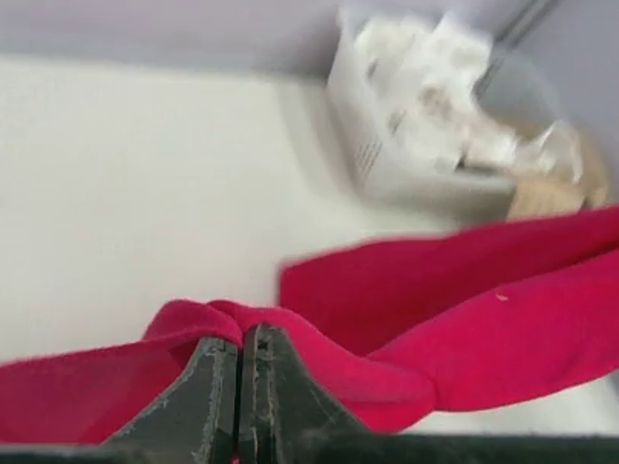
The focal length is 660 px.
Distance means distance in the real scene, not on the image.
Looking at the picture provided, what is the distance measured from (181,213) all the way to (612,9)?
629 mm

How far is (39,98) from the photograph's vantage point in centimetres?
63.8

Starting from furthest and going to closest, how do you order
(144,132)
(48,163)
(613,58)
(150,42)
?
(613,58)
(150,42)
(144,132)
(48,163)

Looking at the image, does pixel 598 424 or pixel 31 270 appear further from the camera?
pixel 598 424

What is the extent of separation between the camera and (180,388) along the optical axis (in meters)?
0.10

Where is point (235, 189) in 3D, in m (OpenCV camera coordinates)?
(-0.079, -0.045, 0.695)

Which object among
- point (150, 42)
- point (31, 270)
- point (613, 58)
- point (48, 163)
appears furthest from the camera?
point (613, 58)

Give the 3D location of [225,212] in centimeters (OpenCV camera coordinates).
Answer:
(-8.6, -2.0, 66.9)

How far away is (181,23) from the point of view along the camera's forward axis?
2.470 ft

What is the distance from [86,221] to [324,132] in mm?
343

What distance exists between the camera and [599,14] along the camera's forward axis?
899 mm

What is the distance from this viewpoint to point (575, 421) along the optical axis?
749 millimetres

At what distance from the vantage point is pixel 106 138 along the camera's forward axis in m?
0.65

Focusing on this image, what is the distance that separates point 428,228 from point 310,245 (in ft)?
0.60

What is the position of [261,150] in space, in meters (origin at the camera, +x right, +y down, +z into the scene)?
(-0.056, -0.091, 0.748)

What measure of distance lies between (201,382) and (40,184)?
0.54 metres

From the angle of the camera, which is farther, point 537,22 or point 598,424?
point 537,22

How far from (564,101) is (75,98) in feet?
2.14

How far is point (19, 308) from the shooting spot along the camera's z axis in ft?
1.66

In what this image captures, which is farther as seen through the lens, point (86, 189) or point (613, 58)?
point (613, 58)

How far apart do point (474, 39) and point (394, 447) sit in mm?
931

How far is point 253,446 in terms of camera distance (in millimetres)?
81

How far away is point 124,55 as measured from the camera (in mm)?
747
